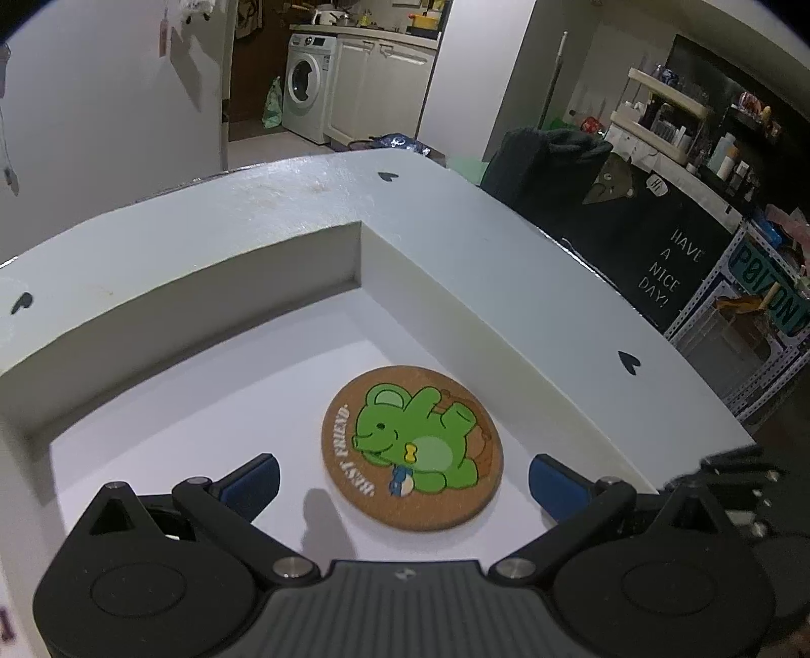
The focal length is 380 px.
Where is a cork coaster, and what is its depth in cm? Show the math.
Pixel: (411, 448)
Edge pixels: (329, 405), (495, 491)
Apparent span = √((495 - 329)² + (491 - 405)²) = 187 px
Physical span ≈ 9.9 cm
Distance = focal length × physical span / apparent span = 380 × 9.9 / 187 = 20.1 cm
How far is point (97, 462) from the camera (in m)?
0.15
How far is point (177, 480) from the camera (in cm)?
16.3
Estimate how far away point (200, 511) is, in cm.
7.5
